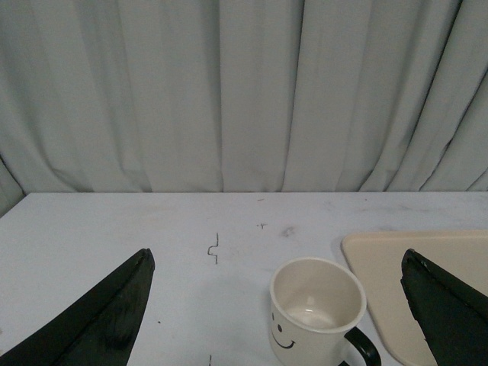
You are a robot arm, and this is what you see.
<question>In which direction and by how much should the end effector translate sideways to align with the mug at column 316, row 313?
[1] right by 8.2 centimetres [2] left by 8.2 centimetres</question>
<answer>1</answer>
<question>Please give the three-axis offset from the jaws to the handle at column 365, row 346.
[1] right by 9.7 centimetres; down by 18.1 centimetres; forward by 8.0 centimetres [2] left by 9.7 centimetres; up by 18.1 centimetres; forward by 8.0 centimetres [3] right by 9.7 centimetres; up by 18.1 centimetres; forward by 8.0 centimetres [4] left by 9.7 centimetres; down by 18.1 centimetres; forward by 8.0 centimetres</question>
<answer>1</answer>
<question>Is the gripper going to be short of the mug at column 316, row 313 even after moving 20 centimetres in the direction it points?
[1] Yes [2] No</question>
<answer>2</answer>
<question>In the end effector frame, what up/down move lines me up with the mug at column 316, row 313?
[1] up by 25.7 centimetres [2] down by 25.7 centimetres</question>
<answer>2</answer>
